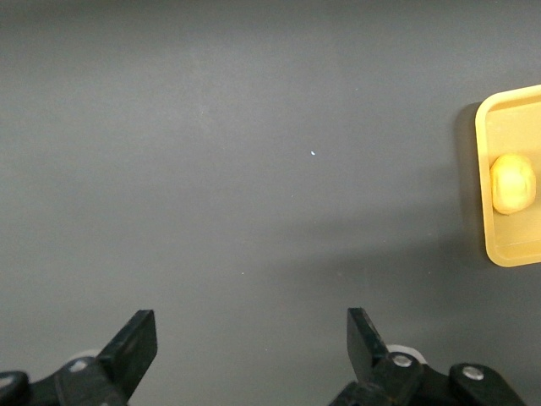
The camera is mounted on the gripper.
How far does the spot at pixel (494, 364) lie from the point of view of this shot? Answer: 0.567 m.
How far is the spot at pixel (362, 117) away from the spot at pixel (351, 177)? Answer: 0.092 m.
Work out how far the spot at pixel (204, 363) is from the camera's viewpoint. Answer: 0.580 m.
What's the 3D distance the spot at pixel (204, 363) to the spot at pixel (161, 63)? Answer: 0.505 m.
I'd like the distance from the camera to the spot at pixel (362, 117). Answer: 0.501 m.
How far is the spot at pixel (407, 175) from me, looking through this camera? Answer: 0.515 m.
